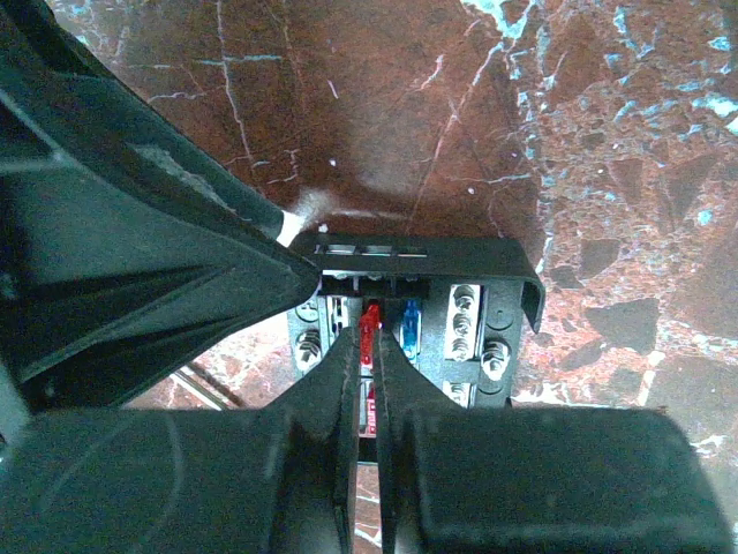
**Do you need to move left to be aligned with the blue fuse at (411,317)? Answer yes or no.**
no

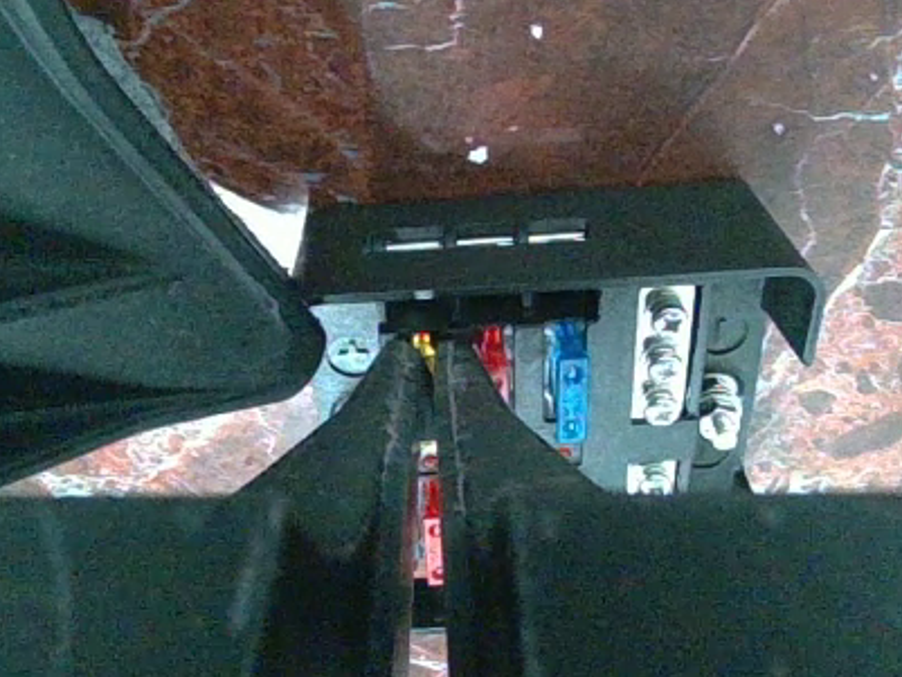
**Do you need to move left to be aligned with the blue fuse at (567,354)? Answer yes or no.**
no

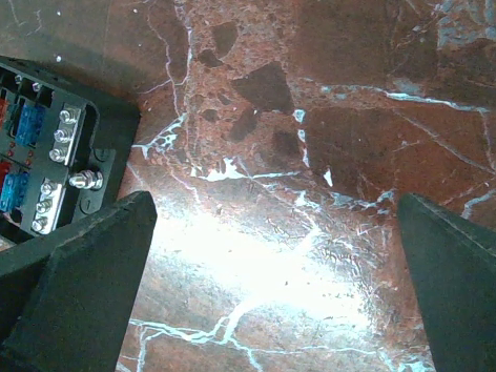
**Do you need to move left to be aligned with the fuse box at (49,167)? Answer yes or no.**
yes

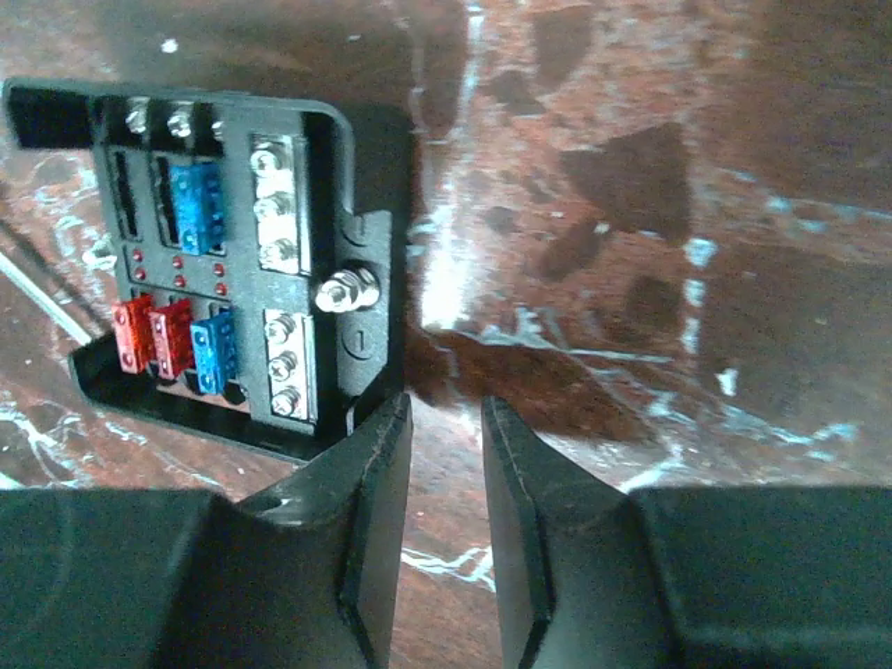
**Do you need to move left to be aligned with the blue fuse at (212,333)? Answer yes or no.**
yes

